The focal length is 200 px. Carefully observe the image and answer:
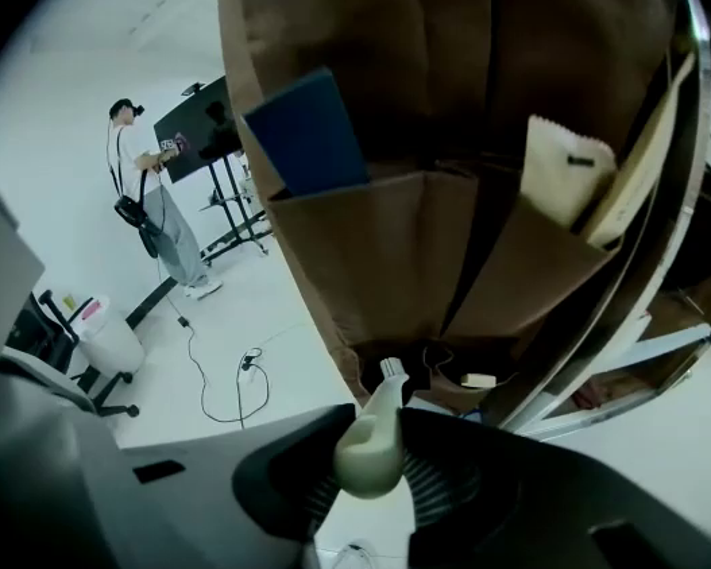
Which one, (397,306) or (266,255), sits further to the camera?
(266,255)

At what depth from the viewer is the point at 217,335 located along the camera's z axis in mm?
1077

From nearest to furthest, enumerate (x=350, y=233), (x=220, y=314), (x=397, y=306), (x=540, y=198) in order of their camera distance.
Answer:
1. (x=540, y=198)
2. (x=350, y=233)
3. (x=397, y=306)
4. (x=220, y=314)

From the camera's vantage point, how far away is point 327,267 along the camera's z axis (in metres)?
0.122

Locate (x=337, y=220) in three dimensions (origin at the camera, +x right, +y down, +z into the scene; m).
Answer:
(-0.009, -0.031, 0.096)

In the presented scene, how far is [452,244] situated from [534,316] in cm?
10.4

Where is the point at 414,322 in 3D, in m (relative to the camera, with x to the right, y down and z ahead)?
(0.056, 0.036, 0.183)

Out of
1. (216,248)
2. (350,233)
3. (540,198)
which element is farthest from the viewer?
(216,248)

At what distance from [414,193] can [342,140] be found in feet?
0.129

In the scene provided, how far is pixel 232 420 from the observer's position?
63.8 cm

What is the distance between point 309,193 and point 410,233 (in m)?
0.054

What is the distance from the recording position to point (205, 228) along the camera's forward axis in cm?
232.7

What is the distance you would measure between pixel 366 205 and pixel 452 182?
1.62 inches

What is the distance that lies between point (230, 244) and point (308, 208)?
275.7 cm

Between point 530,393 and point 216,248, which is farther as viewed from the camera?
point 216,248

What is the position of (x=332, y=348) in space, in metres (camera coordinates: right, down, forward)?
(-0.030, 0.080, 0.246)

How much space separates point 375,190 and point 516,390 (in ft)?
1.109

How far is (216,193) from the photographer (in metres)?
1.961

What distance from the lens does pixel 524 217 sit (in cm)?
7.3

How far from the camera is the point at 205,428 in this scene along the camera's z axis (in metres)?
0.619

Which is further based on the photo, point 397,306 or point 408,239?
point 397,306

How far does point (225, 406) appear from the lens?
691mm

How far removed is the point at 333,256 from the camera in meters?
0.115
